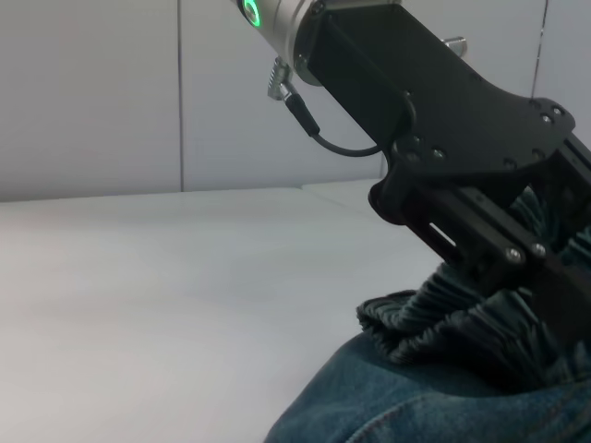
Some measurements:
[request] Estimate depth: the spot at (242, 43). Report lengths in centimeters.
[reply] around 84.5 cm
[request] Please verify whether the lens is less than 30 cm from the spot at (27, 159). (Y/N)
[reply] N
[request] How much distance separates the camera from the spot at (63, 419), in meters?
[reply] around 0.315 m
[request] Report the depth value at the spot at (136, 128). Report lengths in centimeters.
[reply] around 81.6 cm
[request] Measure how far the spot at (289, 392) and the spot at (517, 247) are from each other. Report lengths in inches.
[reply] around 7.7 in
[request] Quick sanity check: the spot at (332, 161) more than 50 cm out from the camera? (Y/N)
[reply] Y
